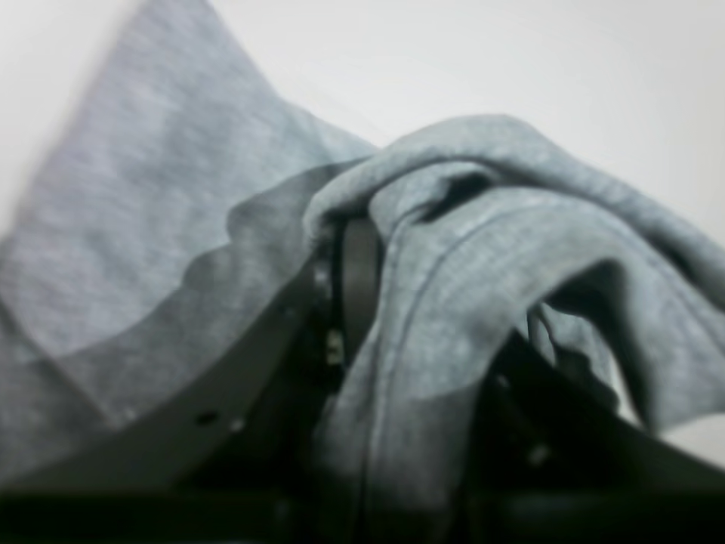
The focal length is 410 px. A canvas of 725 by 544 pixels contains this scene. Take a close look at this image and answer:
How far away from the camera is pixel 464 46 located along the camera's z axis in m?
0.20

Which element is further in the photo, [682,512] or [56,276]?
[56,276]

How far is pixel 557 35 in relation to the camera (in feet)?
0.77

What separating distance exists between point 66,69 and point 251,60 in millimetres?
58

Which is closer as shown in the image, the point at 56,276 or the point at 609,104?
the point at 56,276

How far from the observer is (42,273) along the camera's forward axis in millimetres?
132

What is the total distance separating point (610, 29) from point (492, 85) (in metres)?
0.12

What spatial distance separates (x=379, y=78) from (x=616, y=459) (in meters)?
0.18

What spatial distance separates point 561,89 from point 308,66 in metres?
0.16

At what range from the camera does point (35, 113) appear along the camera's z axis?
13.8 centimetres

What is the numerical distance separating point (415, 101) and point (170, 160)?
109mm

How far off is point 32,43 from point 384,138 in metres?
0.12

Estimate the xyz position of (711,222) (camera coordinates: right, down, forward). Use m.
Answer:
(0.293, -0.042, 0.316)

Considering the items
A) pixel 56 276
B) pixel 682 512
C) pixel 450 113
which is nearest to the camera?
pixel 682 512

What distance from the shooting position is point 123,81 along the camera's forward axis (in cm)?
14.7

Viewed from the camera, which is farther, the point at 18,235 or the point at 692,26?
the point at 692,26

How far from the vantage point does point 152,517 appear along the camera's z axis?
39mm

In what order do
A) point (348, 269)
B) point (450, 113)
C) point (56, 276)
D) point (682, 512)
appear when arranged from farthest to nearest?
point (450, 113) → point (56, 276) → point (348, 269) → point (682, 512)

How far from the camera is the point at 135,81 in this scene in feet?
0.49

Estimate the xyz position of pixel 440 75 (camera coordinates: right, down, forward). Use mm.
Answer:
(39, -96, 199)

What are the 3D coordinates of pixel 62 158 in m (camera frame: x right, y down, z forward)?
(-0.094, -0.036, 0.141)

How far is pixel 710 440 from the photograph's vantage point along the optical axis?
0.33 m

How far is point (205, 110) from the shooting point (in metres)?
0.16
